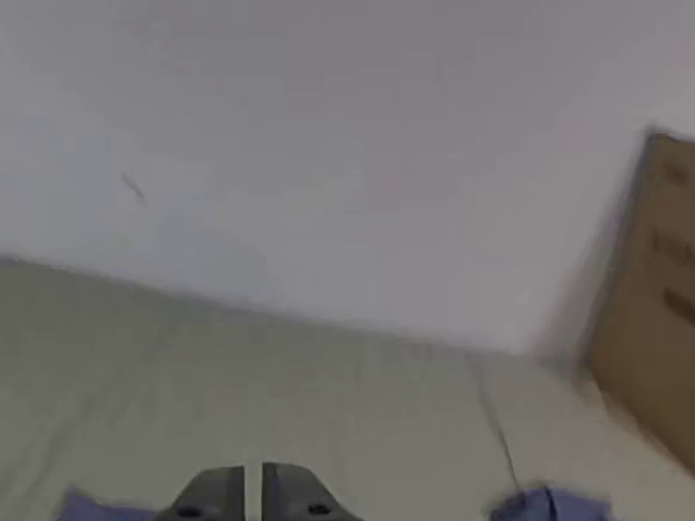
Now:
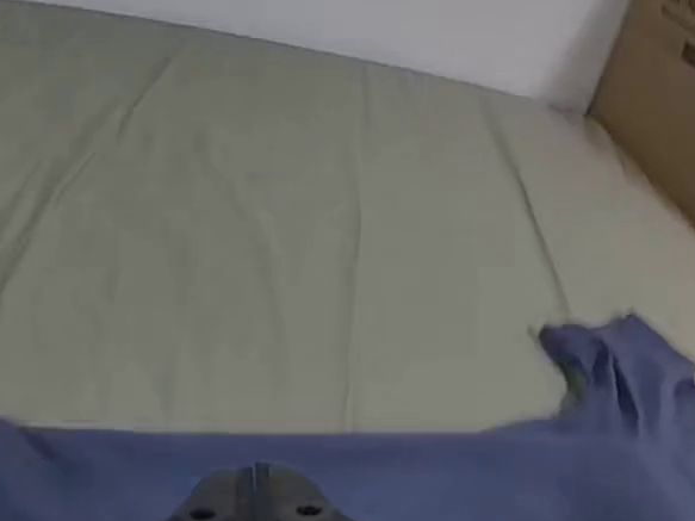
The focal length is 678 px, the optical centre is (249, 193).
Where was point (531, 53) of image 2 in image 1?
[519, 313]
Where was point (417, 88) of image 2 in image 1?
[409, 355]
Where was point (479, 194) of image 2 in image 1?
[462, 456]
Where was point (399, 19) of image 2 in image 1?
[393, 289]
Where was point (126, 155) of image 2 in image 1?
[131, 421]
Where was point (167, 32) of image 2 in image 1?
[175, 302]
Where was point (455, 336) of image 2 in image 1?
out of view
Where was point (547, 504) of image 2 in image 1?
out of view
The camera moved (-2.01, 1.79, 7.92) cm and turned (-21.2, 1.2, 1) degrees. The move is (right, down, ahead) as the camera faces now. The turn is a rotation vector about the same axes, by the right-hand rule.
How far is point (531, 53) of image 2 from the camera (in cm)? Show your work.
In image 1: (519, 313)
Lens distortion: too large to triangulate
Depth ≈ 116.5 cm
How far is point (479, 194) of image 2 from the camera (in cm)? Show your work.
In image 1: (462, 456)
Lens distortion: too large to triangulate
Depth ≈ 77.2 cm
